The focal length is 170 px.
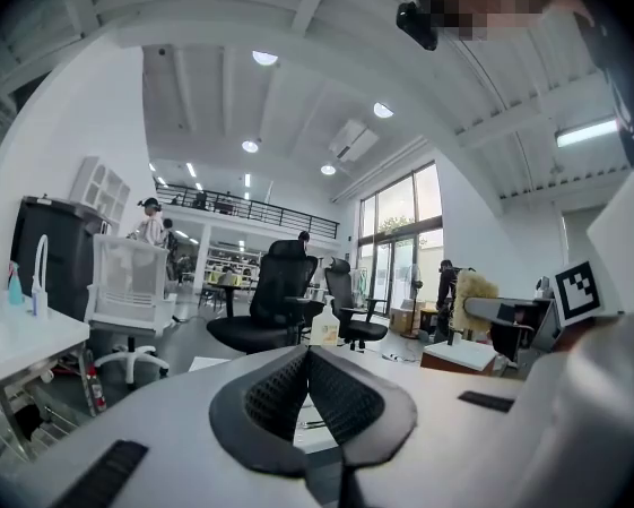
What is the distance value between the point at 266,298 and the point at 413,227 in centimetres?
441.0

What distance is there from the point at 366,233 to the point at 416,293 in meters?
3.39

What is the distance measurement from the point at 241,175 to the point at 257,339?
704.5 cm

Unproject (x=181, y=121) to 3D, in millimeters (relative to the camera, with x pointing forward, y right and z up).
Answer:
(4171, -4607, 4713)

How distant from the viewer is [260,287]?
4.455 feet

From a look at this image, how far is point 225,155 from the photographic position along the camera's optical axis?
555.4cm

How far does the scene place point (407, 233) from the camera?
4.52 m

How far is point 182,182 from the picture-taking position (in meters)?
5.79

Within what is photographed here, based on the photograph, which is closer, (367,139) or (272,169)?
(367,139)

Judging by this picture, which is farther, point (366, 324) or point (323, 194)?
point (323, 194)

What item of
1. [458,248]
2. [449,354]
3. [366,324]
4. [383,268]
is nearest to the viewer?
[449,354]

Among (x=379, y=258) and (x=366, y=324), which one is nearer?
(x=366, y=324)

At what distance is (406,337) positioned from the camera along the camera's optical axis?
2943mm

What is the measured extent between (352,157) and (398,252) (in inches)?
133.42

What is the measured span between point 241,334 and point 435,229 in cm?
451.8

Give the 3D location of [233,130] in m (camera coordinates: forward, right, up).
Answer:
(5.026, -2.888, 4.427)

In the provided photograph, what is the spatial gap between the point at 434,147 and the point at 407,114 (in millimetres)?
3530

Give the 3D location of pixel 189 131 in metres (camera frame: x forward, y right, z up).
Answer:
(4.703, -4.619, 4.616)

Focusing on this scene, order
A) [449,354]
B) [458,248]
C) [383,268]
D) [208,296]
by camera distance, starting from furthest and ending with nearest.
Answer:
[383,268] → [208,296] → [458,248] → [449,354]

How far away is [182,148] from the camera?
4880 mm

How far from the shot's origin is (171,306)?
92.6 cm

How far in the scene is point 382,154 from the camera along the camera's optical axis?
486.1 centimetres

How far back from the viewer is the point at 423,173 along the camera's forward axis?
4.25 m
